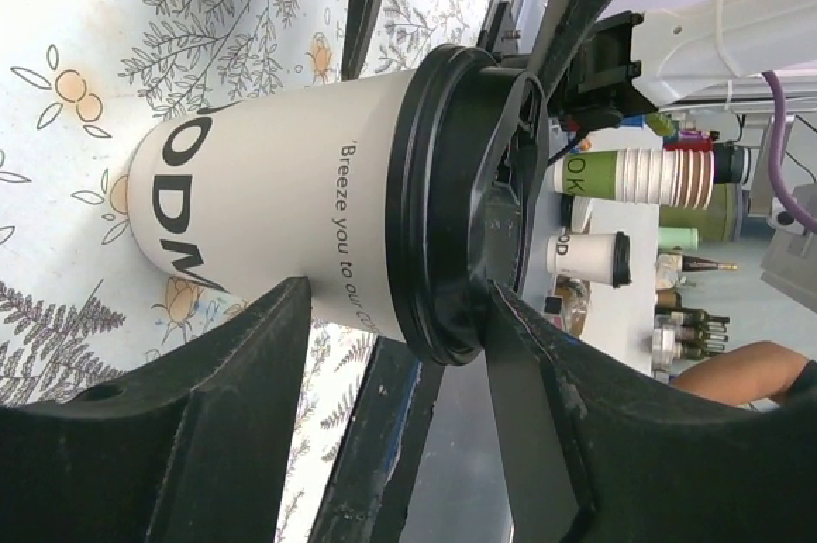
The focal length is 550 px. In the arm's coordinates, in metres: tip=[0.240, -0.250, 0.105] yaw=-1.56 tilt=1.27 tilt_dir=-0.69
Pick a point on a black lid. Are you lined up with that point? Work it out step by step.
Black lid: pixel (468, 107)
Spot straight below the gripper: (208, 275)
Gap right in the image: about -0.007 m, after correcting for the viewing angle (in raw pixels, the point is right of the landing spot)
Gap up in the image: about 0.047 m
Image right, in the arm's axes = (cos(yaw), sin(yaw)) = (cos(-1.56), sin(-1.56)) = (0.011, -1.000)
Image up, in the arm's axes = (-sin(yaw), cos(yaw)) = (1.000, 0.011)
Move = gap right * image right + gap up * image up = -0.007 * (0.011, -1.000) + 0.047 * (1.000, 0.011) = (0.047, 0.008) m
Target = tip + move = (0.240, -0.250) + (0.047, 0.008) = (0.287, -0.242) m
Distance to move = sqrt(0.047^2 + 0.008^2) = 0.048 m
Lined up (within 0.02 m)? 0.048 >= 0.02, so no
